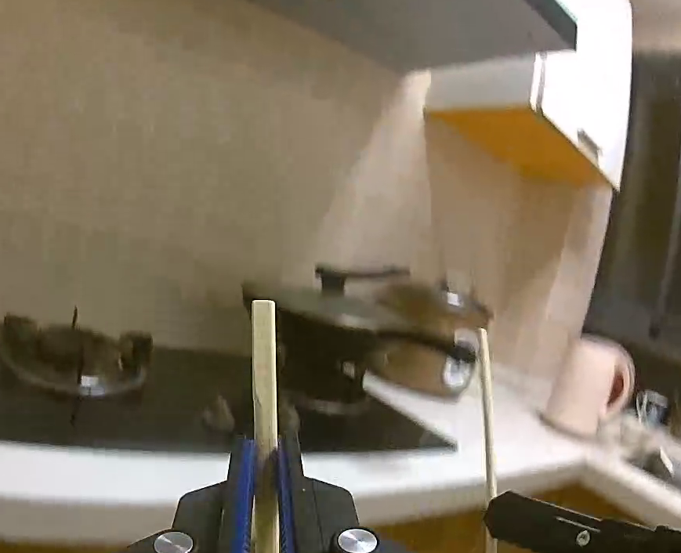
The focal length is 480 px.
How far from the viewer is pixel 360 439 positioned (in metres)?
0.69

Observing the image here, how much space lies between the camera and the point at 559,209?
1457mm

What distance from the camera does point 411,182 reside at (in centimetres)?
127.4

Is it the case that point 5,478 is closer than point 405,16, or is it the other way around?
point 5,478

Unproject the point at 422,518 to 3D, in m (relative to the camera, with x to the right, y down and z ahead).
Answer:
(0.131, 0.349, 0.637)

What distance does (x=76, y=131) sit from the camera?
0.80 m

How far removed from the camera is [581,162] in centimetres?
119.4

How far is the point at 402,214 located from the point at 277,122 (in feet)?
1.39

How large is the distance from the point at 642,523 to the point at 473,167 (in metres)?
1.06

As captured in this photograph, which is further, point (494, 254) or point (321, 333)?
point (494, 254)

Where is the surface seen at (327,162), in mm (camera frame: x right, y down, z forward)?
(-27, -270, 1121)

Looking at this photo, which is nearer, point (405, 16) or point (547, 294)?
point (405, 16)

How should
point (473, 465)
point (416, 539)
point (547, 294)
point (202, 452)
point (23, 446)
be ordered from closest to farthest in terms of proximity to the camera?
point (23, 446) < point (202, 452) < point (416, 539) < point (473, 465) < point (547, 294)

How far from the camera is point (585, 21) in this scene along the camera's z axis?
1.07 meters

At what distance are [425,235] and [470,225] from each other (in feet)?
0.63

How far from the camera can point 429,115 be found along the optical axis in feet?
4.17

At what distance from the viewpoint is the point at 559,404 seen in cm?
110.2

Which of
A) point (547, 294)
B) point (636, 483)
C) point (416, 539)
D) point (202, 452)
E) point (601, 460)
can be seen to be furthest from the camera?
point (547, 294)

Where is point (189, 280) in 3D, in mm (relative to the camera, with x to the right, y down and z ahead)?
(-316, 4, 977)

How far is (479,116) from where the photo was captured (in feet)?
3.79

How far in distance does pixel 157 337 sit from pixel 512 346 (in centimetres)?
110.4

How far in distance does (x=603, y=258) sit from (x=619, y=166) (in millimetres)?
514

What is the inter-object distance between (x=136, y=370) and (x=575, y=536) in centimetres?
66.0
